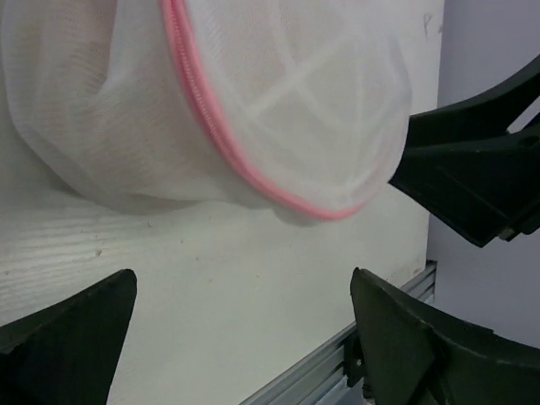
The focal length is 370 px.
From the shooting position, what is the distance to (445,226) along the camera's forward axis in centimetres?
75.3

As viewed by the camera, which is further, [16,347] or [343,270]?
[343,270]

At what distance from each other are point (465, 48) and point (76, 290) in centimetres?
76.3

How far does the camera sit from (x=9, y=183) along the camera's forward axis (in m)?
0.177

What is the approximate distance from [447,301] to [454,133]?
0.622m

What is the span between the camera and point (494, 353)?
69 millimetres

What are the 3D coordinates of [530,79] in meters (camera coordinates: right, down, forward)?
(0.161, -0.076, 0.230)

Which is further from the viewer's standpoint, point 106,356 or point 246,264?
point 246,264

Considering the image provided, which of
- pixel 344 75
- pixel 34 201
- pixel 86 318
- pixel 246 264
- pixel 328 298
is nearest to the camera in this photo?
pixel 86 318

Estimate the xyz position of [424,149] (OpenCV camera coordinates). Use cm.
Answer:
(8.9, -3.0, 21.3)

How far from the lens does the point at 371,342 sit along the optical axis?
0.403 ft

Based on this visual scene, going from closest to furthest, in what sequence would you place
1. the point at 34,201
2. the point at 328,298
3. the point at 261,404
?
the point at 34,201
the point at 261,404
the point at 328,298

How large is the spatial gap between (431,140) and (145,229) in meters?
0.202

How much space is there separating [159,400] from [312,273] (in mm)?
201

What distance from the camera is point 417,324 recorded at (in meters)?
0.090

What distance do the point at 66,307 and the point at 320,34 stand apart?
130 mm

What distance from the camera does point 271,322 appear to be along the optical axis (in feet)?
1.151

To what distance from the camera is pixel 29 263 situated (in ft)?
0.612

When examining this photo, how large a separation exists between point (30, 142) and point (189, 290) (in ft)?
0.469

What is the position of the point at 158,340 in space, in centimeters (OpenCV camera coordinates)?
(-7.7, 9.6, 25.2)

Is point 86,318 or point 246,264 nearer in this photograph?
point 86,318

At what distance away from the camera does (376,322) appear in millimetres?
118

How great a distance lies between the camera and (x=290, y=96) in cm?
13.8
